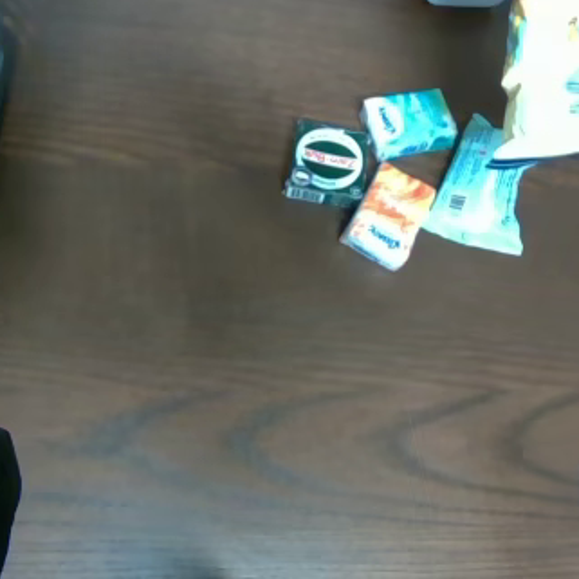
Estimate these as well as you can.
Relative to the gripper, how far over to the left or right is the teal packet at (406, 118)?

9.2 centimetres right

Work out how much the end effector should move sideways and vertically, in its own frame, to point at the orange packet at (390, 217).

7.3 centimetres right; 10.5 centimetres down

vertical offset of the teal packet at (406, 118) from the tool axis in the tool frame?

4.2 centimetres down

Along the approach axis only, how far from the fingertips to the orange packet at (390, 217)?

35.8 centimetres

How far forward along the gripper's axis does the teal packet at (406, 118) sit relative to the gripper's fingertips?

42.6 centimetres

